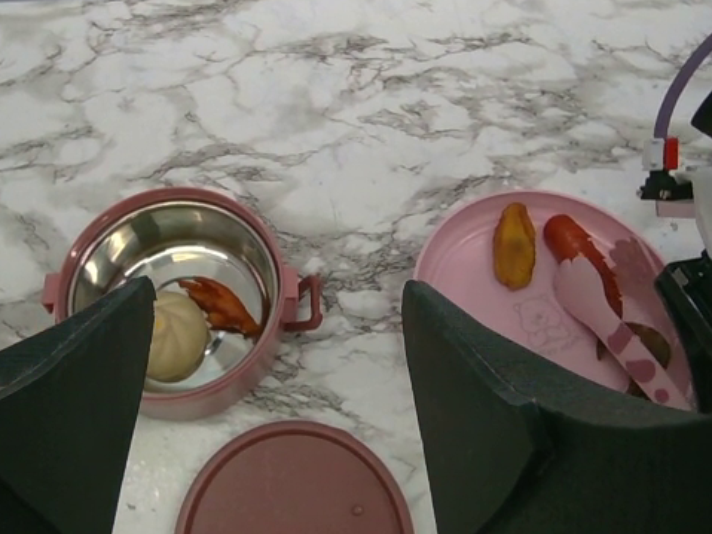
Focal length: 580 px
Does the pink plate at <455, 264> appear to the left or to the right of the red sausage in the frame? Left.
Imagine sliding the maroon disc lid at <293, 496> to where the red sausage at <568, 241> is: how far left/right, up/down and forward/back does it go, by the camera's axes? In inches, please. Right 8.1 in, then up 6.2 in, then forward 2.7 in.
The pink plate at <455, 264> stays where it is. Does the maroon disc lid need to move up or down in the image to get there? Up.
